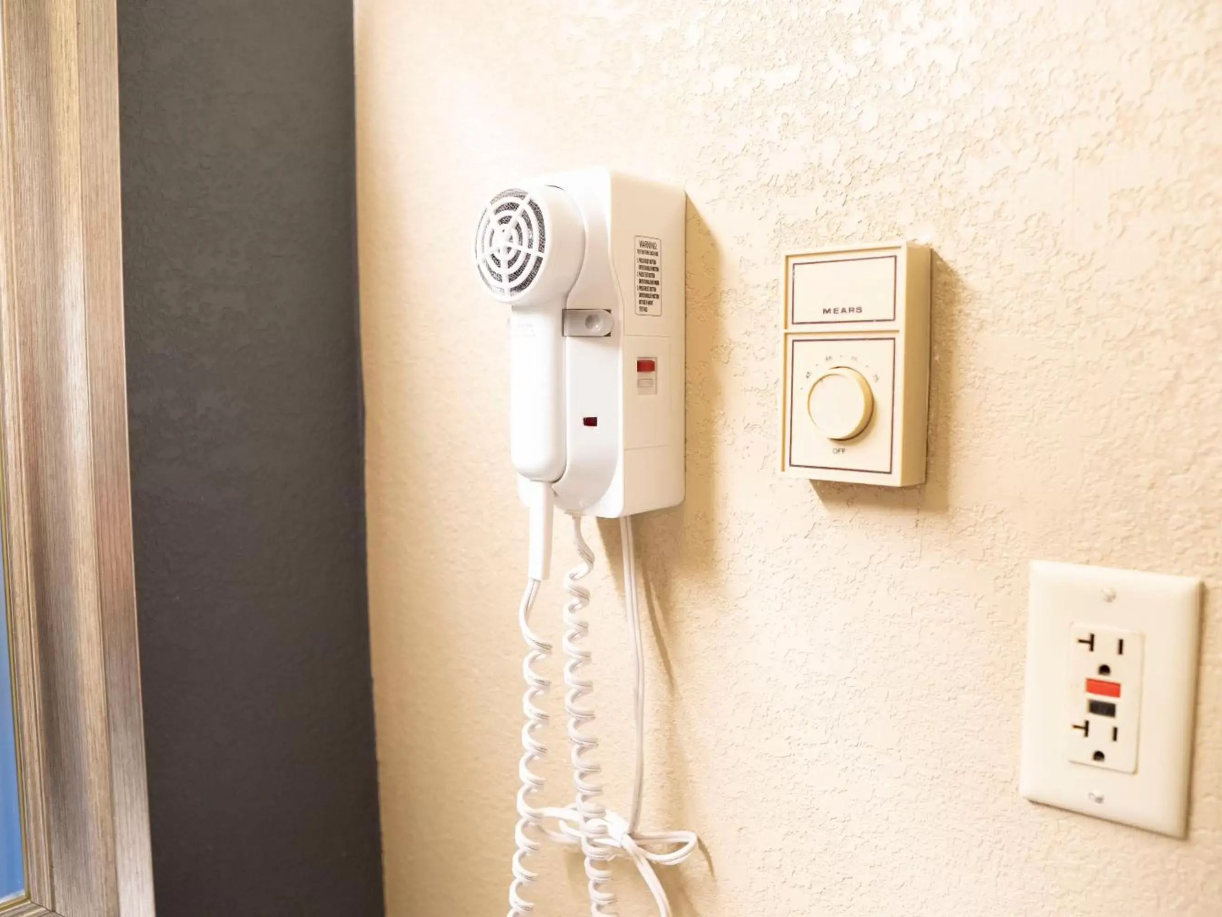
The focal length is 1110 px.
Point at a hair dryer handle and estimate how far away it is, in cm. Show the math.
Pixel: (539, 391)
Endpoints: (537, 306), (539, 480)
Apparent size = sqrt((539 - 537)^2 + (480 - 306)^2) = 174 px
True size: about 9.6 cm
Distance from the camera = focal length * true size / apparent size = 1110 * 9.6 / 174 = 61.2 cm
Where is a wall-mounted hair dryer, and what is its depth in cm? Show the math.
Pixel: (592, 340)
Endpoints: (581, 172), (603, 516)
Apparent size = sqrt((603 - 581)^2 + (516 - 172)^2) = 345 px
True size: about 18.8 cm
Distance from the camera = focal length * true size / apparent size = 1110 * 18.8 / 345 = 60.5 cm
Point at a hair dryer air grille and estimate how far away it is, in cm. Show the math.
Pixel: (510, 242)
Endpoints: (503, 299), (517, 189)
Apparent size = sqrt((517 - 503)^2 + (299 - 189)^2) = 111 px
True size: about 5.9 cm
Distance from the camera = focal length * true size / apparent size = 1110 * 5.9 / 111 = 59.0 cm
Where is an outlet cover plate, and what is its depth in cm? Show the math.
Pixel: (1159, 693)
Endpoints: (1101, 566), (1123, 822)
Apparent size = sqrt((1123 - 1101)^2 + (822 - 566)^2) = 257 px
True size: about 11.5 cm
Distance from the camera = focal length * true size / apparent size = 1110 * 11.5 / 257 = 49.7 cm
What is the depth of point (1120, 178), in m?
0.493
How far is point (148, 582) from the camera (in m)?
0.714
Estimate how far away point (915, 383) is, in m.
0.539
